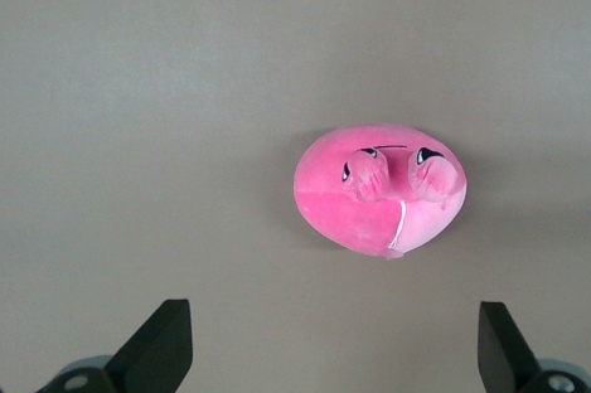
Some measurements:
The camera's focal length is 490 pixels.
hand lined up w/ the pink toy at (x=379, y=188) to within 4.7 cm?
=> Yes.
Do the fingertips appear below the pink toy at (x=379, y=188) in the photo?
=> Yes.
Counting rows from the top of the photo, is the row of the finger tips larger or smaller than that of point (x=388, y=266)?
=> Larger.
